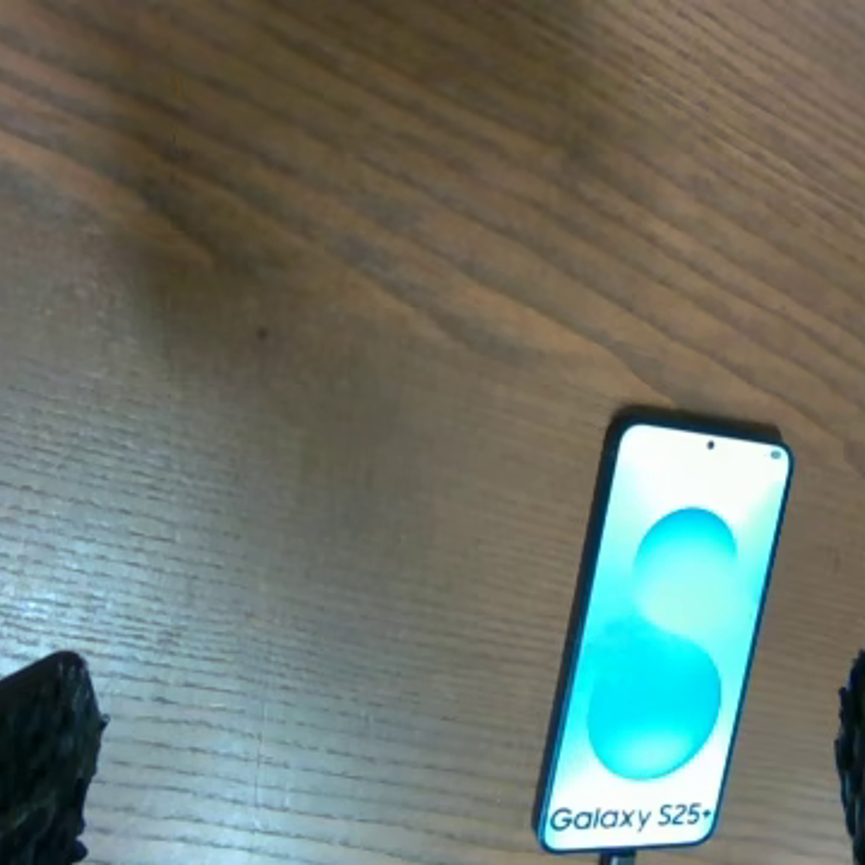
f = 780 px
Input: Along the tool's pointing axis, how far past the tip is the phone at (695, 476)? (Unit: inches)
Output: That'd be 6.6 inches.
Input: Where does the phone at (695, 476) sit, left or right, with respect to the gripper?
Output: Going by the photo, right.
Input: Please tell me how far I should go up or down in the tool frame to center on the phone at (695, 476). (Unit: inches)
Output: Move 2.4 inches down.
